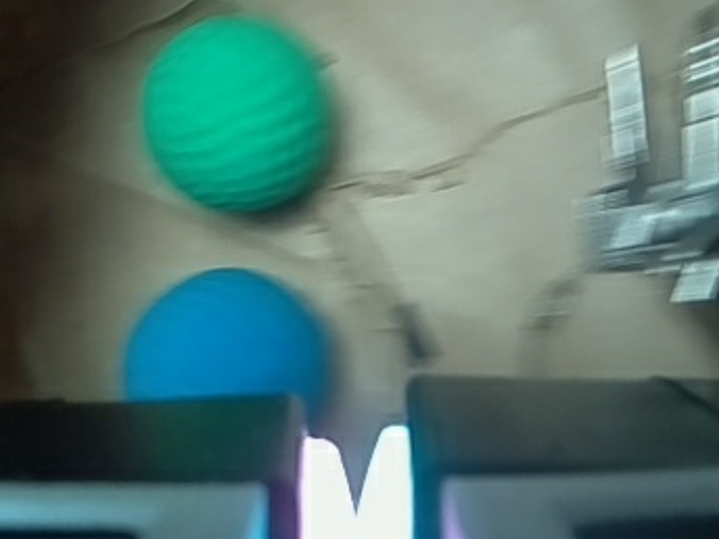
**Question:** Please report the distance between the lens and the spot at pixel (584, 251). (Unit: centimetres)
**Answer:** Somewhere near 17.7 centimetres.

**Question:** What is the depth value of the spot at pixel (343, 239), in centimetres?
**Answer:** 18.9 centimetres.

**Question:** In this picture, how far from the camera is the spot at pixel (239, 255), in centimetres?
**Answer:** 19.6 centimetres, roughly.

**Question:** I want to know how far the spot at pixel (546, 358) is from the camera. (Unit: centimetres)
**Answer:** Maybe 17.7 centimetres.

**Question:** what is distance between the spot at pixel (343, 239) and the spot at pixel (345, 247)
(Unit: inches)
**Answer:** Roughly 0.1 inches in a straight line.

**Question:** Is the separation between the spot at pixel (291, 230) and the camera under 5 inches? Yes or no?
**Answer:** no

